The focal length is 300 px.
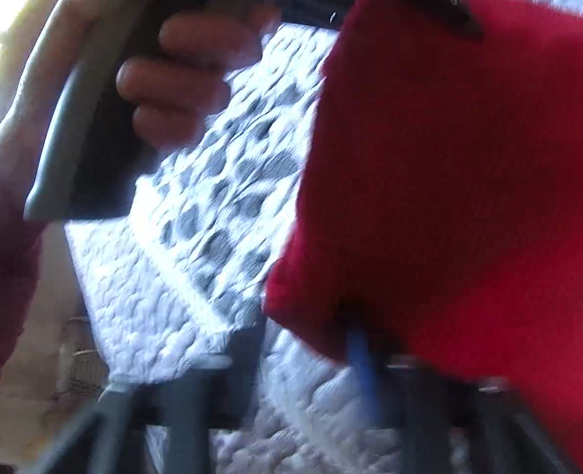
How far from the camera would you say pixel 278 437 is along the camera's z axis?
15.5 centimetres

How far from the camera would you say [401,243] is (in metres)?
0.113

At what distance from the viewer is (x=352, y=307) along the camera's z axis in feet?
0.374

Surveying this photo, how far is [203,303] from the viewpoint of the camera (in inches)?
8.73

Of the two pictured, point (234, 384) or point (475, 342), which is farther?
point (475, 342)

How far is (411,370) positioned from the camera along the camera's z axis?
2.71 inches

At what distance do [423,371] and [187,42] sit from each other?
12.8cm

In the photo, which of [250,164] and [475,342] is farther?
[250,164]

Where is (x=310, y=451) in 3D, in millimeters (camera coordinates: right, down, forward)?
(10, 124, 142)

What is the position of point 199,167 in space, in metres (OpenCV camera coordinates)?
(-0.087, -0.064, 0.269)

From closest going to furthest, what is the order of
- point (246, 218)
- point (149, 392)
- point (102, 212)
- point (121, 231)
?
point (149, 392)
point (102, 212)
point (246, 218)
point (121, 231)

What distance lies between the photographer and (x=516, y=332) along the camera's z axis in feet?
0.312

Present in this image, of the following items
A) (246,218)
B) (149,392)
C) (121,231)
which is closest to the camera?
(149,392)

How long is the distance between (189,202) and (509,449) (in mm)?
274

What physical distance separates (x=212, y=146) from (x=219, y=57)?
18.2cm

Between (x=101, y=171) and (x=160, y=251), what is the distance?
0.186 meters

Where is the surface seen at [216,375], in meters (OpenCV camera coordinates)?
(-0.021, 0.037, 0.073)

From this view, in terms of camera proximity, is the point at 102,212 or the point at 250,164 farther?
the point at 250,164

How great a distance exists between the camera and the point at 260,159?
0.232 m

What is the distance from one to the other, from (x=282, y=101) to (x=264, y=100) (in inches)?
0.84

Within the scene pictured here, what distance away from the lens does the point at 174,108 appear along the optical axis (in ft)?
0.318

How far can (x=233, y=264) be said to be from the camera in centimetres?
21.6

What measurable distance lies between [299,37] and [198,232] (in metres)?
0.219
